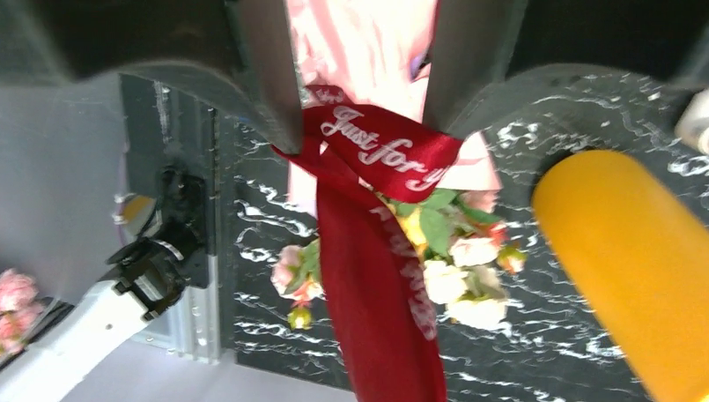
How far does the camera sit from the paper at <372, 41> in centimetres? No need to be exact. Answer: About 34 centimeters
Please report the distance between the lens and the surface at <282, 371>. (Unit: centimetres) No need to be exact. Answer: About 70 centimeters
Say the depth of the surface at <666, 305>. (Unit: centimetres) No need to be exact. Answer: About 25 centimeters
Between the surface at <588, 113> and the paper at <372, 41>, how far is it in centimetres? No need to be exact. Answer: About 25 centimeters
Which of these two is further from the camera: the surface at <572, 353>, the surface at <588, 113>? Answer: The surface at <572, 353>
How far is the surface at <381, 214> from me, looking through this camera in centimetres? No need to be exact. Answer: About 12 centimeters
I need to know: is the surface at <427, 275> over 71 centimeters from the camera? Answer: No
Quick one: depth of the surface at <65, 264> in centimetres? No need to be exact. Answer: About 65 centimeters
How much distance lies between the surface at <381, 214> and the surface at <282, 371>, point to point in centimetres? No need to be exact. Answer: About 68 centimeters
